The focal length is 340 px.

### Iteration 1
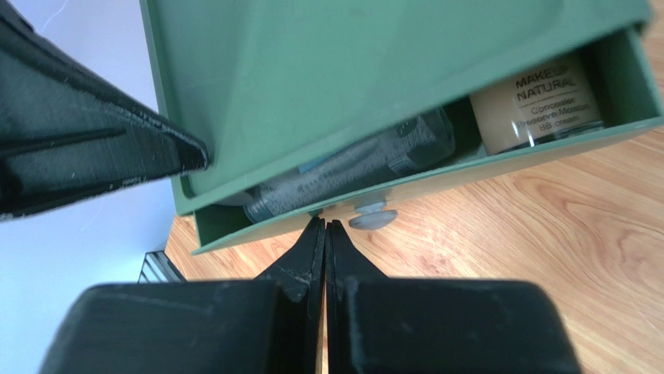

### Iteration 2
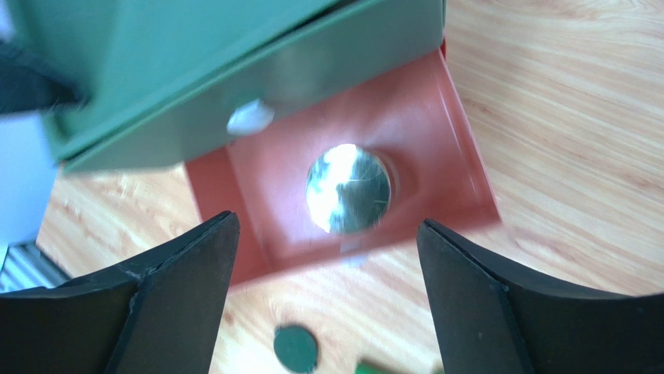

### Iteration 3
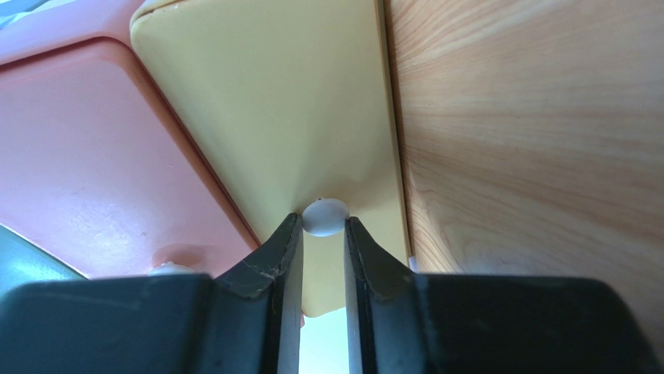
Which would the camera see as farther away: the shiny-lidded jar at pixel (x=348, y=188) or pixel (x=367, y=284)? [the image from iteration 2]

pixel (x=367, y=284)

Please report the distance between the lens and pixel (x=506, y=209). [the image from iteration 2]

28.4 cm

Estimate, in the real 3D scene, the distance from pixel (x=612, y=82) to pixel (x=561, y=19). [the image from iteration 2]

6.3 cm

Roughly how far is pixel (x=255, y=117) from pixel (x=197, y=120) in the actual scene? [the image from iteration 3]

2.0 cm

